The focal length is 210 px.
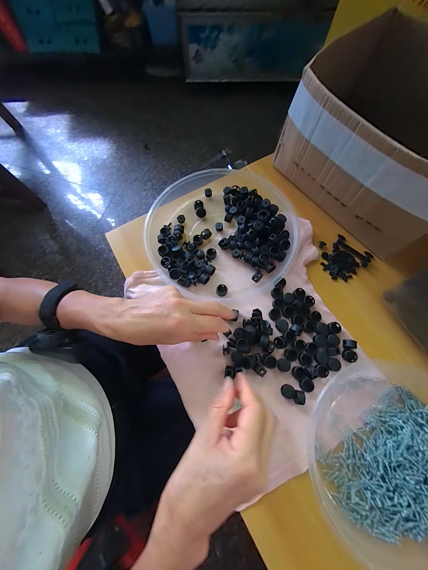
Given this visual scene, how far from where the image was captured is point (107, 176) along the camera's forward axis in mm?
1032

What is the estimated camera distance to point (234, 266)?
34.0cm

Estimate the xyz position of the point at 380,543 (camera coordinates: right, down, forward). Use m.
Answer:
(0.179, 0.280, 0.223)

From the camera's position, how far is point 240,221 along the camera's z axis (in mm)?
350

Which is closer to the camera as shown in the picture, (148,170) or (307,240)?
(307,240)

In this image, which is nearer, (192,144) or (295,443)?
(295,443)

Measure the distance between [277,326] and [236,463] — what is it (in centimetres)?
17.7

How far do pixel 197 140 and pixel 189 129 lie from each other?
7.2 centimetres

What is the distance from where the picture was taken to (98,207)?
3.369 feet

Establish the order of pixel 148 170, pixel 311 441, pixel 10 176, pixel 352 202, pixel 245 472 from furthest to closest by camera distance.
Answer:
1. pixel 148 170
2. pixel 10 176
3. pixel 352 202
4. pixel 311 441
5. pixel 245 472

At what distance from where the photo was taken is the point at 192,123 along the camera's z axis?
118.3 cm

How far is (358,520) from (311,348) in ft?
0.611

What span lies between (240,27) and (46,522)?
155.3 cm

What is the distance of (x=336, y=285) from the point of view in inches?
12.93

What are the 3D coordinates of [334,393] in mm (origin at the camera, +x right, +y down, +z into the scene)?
(161, 145, 277)

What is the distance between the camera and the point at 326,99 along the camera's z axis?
0.813 feet

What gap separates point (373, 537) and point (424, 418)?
0.145 m

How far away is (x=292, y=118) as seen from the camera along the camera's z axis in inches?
12.20

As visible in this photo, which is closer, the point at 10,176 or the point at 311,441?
the point at 311,441

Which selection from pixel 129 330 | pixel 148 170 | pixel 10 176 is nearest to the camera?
pixel 129 330

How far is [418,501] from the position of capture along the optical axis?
0.227 m

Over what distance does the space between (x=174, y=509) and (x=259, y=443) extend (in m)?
0.084

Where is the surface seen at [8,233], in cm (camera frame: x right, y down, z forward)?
(-104.0, -26.3, 104.5)
